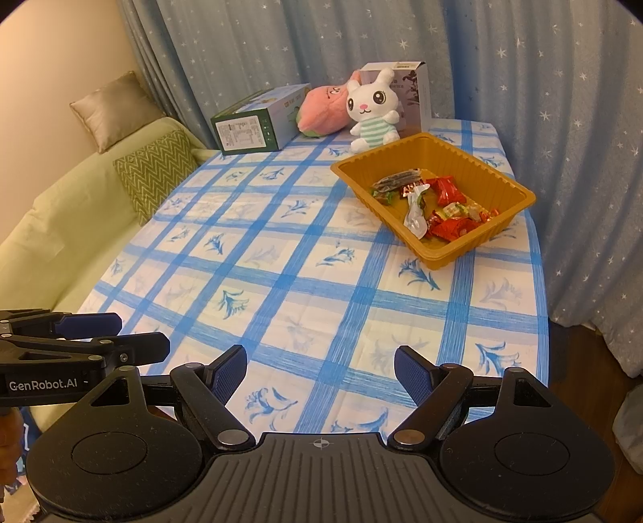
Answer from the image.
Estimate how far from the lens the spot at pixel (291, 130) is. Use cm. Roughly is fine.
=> 77 centimeters
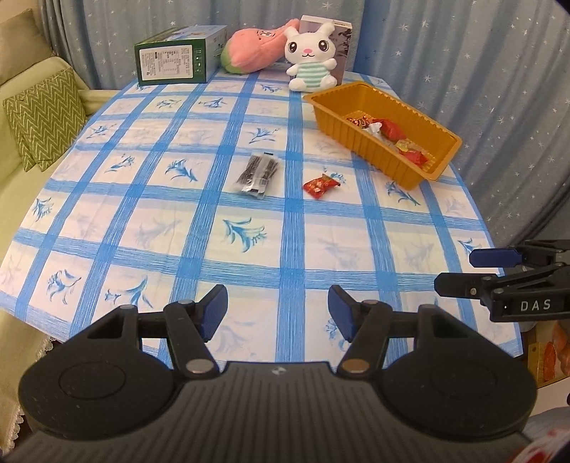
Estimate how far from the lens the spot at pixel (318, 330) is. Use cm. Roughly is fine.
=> 26 centimeters
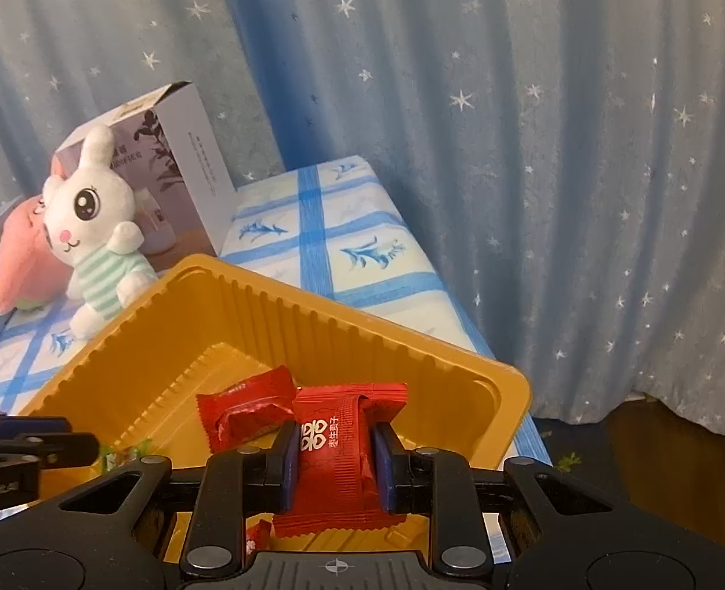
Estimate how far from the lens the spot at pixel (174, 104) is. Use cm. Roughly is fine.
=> 40 centimeters
